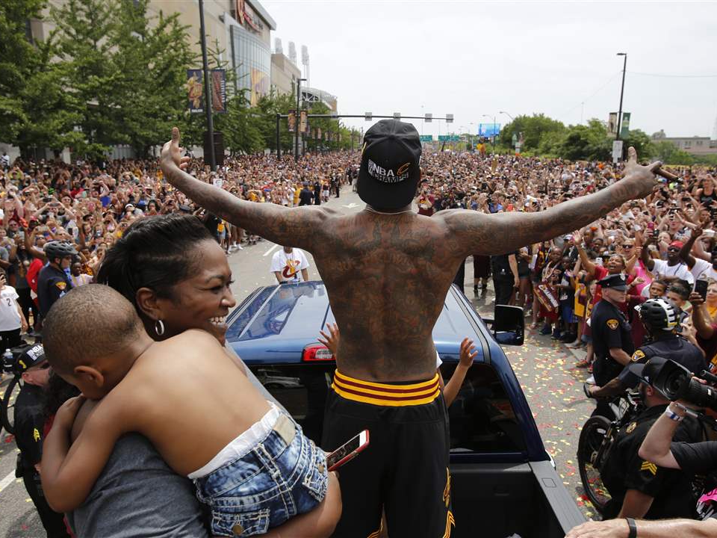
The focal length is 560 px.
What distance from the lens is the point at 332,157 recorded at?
75.0 m

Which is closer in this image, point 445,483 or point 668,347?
point 445,483

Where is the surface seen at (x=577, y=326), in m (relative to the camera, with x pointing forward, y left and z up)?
(9.21, -3.62, -0.94)

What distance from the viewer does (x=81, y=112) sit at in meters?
24.5

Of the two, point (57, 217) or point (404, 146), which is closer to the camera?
point (404, 146)

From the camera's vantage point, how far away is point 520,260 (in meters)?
10.5

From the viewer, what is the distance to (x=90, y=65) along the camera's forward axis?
25388mm

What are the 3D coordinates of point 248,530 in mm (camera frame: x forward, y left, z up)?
(1279, 253, -599)

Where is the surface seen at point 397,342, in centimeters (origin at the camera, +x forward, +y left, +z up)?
(228, -16, -30)

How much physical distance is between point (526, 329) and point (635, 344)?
3282 millimetres

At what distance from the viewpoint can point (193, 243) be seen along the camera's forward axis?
5.11 ft

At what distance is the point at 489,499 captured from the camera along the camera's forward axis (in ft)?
9.12

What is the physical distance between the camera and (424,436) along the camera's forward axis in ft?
7.29

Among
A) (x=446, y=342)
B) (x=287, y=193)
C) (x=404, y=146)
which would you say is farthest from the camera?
(x=287, y=193)

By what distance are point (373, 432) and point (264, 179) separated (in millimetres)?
27093

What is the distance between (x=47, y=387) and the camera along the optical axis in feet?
6.33

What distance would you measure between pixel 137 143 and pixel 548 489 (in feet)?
101

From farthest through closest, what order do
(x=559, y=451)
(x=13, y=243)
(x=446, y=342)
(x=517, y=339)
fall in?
(x=13, y=243), (x=559, y=451), (x=517, y=339), (x=446, y=342)

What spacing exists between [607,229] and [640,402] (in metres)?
7.16

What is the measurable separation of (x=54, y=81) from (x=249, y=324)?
22.2 m

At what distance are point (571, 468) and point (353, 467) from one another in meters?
3.82

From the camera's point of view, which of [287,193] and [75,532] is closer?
[75,532]

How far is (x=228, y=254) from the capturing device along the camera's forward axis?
17036 millimetres
